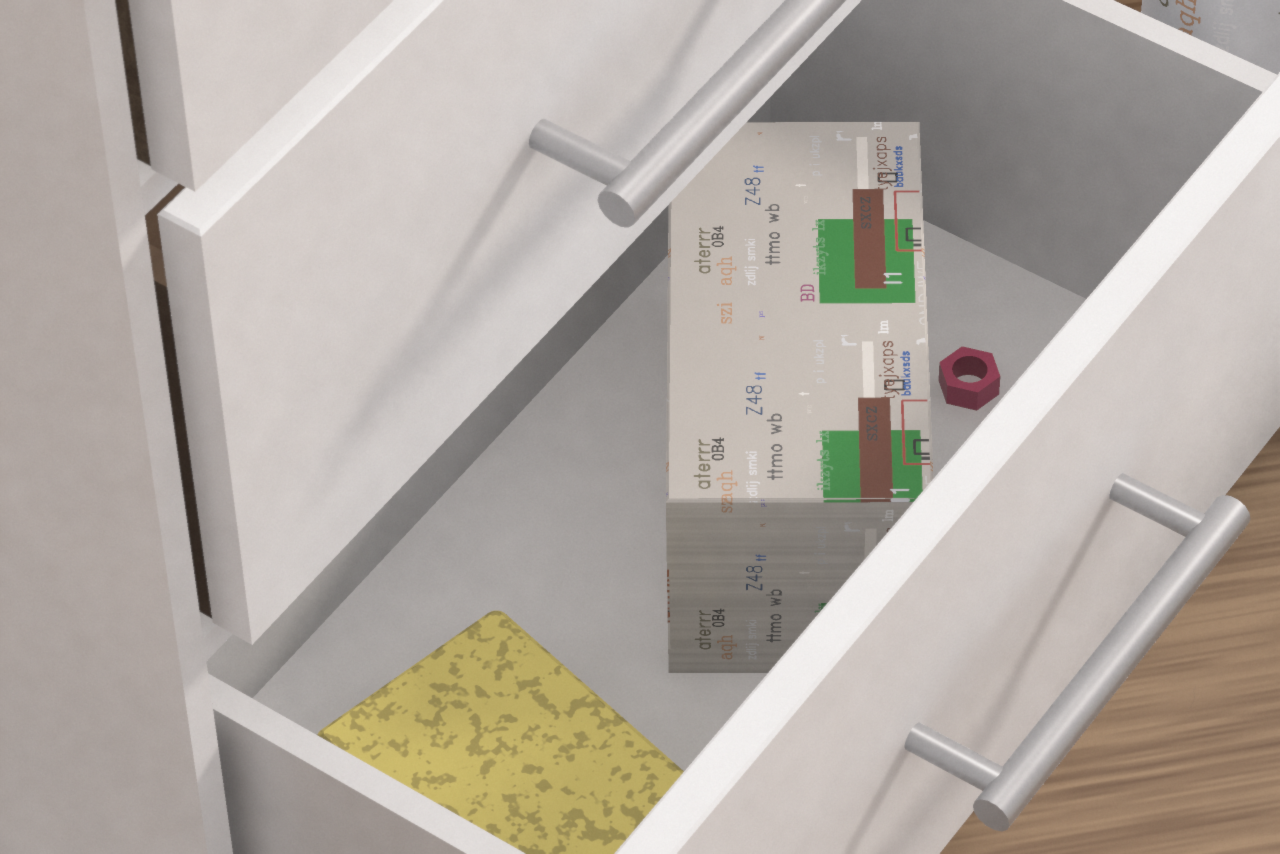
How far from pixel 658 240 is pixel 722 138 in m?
0.181

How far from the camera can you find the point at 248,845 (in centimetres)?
119.2

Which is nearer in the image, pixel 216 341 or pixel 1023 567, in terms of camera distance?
pixel 216 341

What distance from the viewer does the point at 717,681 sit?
1302 mm

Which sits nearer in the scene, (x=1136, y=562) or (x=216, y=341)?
(x=216, y=341)

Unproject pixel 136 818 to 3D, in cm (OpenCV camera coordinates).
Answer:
(-12.8, 9.9, 118.4)

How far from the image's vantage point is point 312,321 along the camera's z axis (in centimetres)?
106.8

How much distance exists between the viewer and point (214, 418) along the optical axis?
105.5cm

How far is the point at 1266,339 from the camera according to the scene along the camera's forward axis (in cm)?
131.2

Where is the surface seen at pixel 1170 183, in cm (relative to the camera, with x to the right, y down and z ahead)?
(15.2, -7.0, 133.7)

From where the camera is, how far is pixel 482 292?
3.731ft

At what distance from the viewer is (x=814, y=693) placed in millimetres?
1123

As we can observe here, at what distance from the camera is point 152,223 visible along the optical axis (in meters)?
1.205

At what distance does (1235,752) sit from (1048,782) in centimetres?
5.3

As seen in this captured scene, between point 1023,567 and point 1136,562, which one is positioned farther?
point 1136,562

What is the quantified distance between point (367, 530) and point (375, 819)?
0.188 metres

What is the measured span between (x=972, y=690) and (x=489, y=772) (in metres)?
0.131
